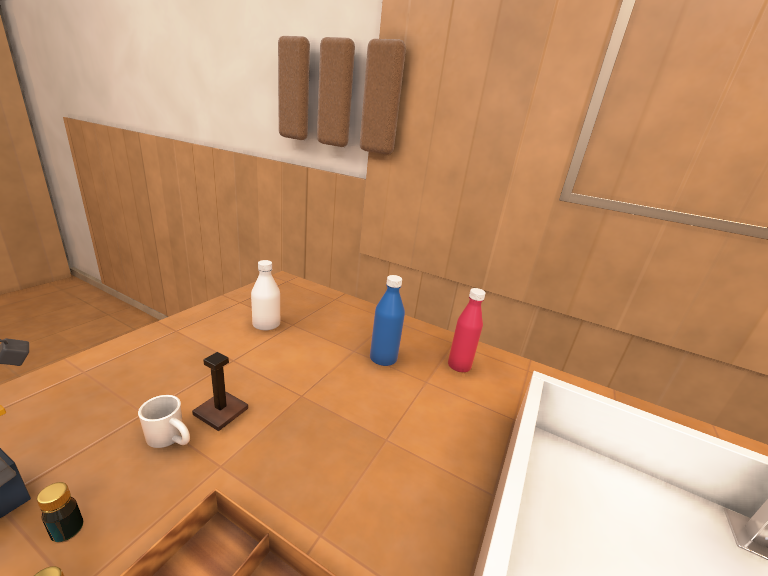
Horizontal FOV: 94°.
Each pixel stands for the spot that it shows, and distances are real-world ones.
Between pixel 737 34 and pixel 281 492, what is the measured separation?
1389 millimetres

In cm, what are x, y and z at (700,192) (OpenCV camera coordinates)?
(86.0, -26.0, 97.9)

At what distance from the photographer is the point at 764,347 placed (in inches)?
40.25

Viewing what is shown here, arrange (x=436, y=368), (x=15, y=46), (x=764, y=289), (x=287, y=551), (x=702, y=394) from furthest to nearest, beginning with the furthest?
(x=15, y=46) > (x=702, y=394) > (x=764, y=289) > (x=436, y=368) > (x=287, y=551)

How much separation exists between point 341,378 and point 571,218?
877 millimetres

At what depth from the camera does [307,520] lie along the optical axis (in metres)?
0.523

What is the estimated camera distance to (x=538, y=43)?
1.040 metres

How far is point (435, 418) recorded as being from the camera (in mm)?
735

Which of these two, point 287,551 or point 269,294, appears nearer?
point 287,551

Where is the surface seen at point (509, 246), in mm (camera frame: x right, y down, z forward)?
(440, -146, 1263)

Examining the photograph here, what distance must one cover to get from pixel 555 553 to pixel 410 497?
21.2cm

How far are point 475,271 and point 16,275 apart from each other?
3346mm

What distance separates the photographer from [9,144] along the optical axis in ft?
8.011

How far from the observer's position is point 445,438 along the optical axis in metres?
0.691

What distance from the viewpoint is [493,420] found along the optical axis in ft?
2.457

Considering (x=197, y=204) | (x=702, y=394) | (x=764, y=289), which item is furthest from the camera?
(x=197, y=204)

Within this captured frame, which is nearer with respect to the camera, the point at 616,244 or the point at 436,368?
the point at 436,368

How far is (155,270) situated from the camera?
94.82 inches

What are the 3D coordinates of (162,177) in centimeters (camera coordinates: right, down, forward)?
(-126.4, -63.1, 205.6)

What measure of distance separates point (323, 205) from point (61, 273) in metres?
2.708

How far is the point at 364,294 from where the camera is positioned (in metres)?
1.645

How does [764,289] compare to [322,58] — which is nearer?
[764,289]

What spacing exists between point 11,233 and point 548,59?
351.4 centimetres
